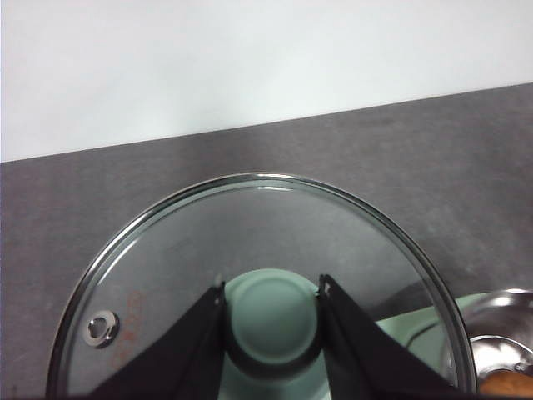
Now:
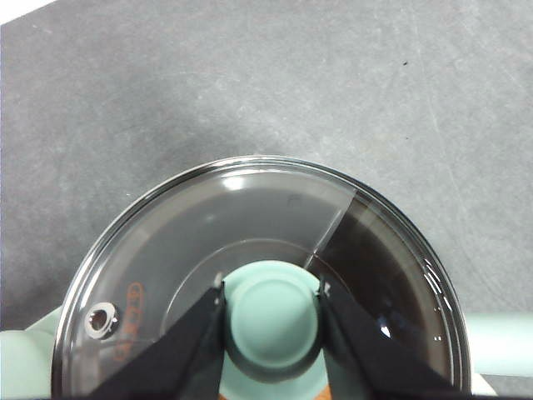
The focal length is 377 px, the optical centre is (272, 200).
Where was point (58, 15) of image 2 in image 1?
[341, 122]
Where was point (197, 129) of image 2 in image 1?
[427, 234]
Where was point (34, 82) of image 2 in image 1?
[321, 164]
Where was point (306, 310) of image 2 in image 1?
moved
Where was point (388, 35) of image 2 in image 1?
out of view
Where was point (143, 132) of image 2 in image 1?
hidden
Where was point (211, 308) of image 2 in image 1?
on the gripper
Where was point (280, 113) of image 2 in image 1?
[489, 244]
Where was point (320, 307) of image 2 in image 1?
on the gripper
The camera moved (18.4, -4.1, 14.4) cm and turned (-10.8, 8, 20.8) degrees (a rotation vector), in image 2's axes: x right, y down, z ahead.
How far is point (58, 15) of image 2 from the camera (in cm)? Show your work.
Match in image 1: (341, 122)
Lens distortion: small
Without the rotation = (341, 122) rotated by (10.8, -8, -20.8) degrees = (244, 35)
Shift in x = 244 - 58 = 186 px
Pixels from centre = 244 - 272 = -28 px
Depth = (focal length * move right - pixels from centre * move ahead) / shift = (377 * 18.4 - (-28) * 14.4) / 186 = (6936.8 - (-403.2)) / 186 = 7340 / 186 = 39.5 cm
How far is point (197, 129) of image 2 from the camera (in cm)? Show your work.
Match in image 1: (427, 234)
Lens distortion: small
Without the rotation = (427, 234) rotated by (10.8, -8, -20.8) degrees = (360, 118)
Shift in x = 360 - 197 = 163 px
Pixels from centre = 360 - 272 = 88 px
Depth = (focal length * move right - pixels from centre * move ahead) / shift = (377 * 18.4 - 88 * 14.4) / 163 = (6936.8 - 1267.2) / 163 = 5669.6 / 163 = 34.8 cm
